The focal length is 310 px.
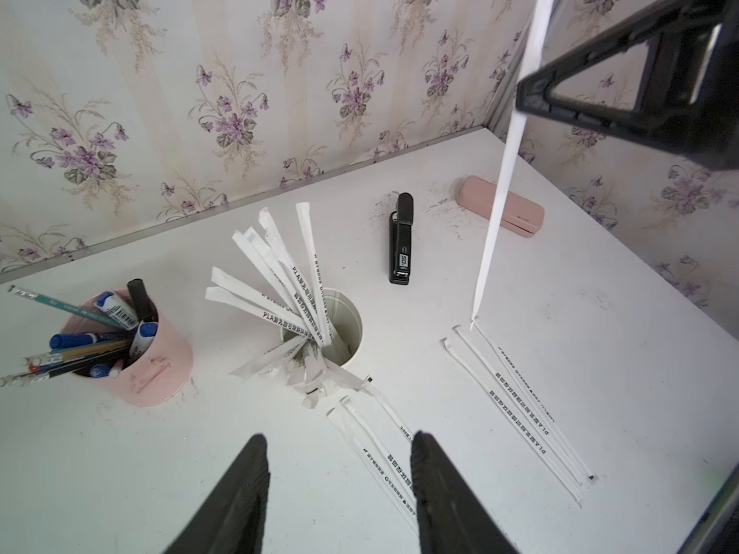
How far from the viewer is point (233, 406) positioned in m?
0.387

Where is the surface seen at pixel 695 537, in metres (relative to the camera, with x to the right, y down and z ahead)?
(0.393, 0.295, 0.410)

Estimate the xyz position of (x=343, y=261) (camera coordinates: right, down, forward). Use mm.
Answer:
(-47, -25, 531)

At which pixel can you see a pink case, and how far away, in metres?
[520,211], 0.625 metres

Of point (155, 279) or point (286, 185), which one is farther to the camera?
point (286, 185)

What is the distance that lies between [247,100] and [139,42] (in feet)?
0.492

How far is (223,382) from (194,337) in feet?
0.251

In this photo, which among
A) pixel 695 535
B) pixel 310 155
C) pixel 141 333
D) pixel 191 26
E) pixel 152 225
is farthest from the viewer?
pixel 310 155

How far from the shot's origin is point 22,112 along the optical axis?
336 millimetres

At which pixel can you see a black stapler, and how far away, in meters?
[402,245], 0.515 meters

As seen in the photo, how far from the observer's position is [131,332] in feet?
1.092

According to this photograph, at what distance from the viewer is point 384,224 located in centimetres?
59.1

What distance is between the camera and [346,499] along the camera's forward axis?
36.0cm

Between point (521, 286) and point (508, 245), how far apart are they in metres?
0.086

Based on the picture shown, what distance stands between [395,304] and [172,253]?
0.369 metres

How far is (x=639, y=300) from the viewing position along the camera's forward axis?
23.46 inches

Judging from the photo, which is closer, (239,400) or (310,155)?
(239,400)

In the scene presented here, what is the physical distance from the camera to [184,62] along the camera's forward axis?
1.302 ft

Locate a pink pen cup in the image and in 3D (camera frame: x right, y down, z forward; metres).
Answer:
(160, 365), at (-0.226, 0.090, 0.321)

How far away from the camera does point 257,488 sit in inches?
2.73
